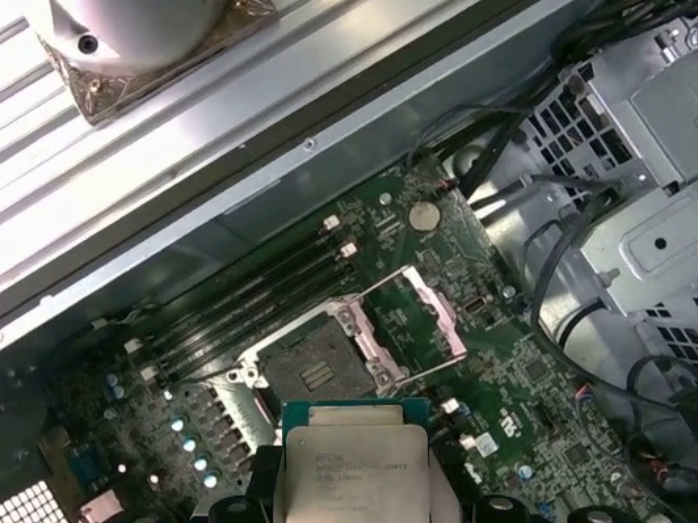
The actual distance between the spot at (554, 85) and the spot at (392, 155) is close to 101mm.
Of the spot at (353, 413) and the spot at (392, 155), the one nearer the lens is the spot at (353, 413).
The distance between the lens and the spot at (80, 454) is 321mm.
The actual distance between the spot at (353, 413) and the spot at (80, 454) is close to 248mm.
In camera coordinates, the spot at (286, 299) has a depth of 338mm.
